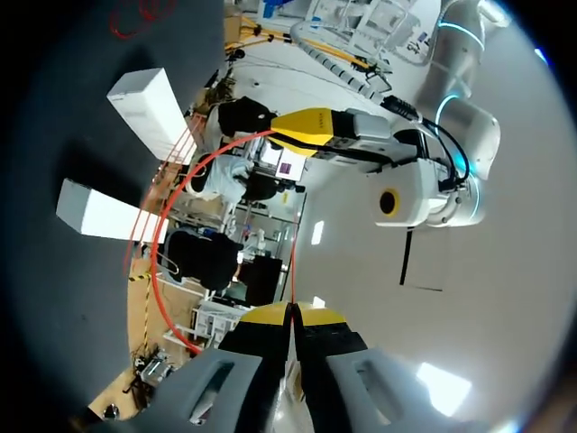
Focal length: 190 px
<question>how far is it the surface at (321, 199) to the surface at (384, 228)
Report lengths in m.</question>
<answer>roughly 3.391 m</answer>
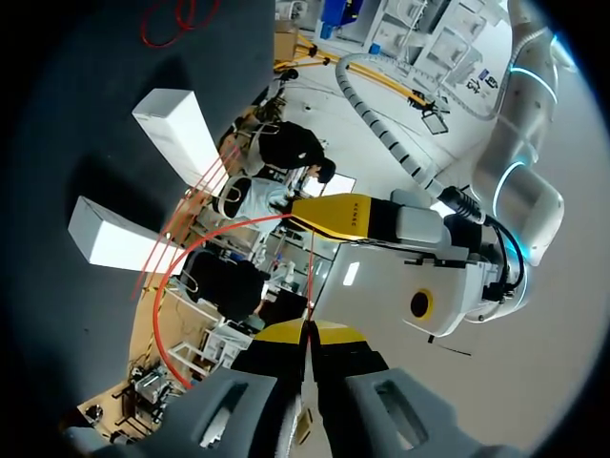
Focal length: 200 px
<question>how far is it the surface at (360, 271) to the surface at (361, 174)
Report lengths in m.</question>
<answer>roughly 2.112 m</answer>
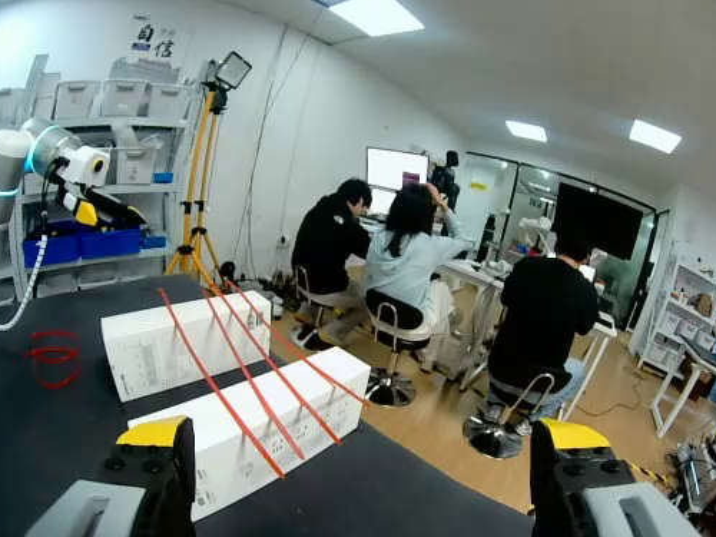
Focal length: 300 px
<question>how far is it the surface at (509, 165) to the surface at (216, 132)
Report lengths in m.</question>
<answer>roughly 5.095 m</answer>
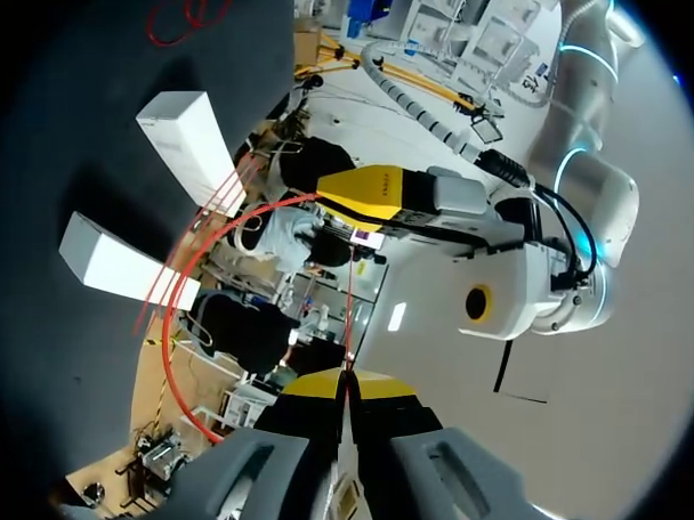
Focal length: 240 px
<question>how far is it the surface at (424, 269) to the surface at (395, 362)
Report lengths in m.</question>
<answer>roughly 1.837 m</answer>
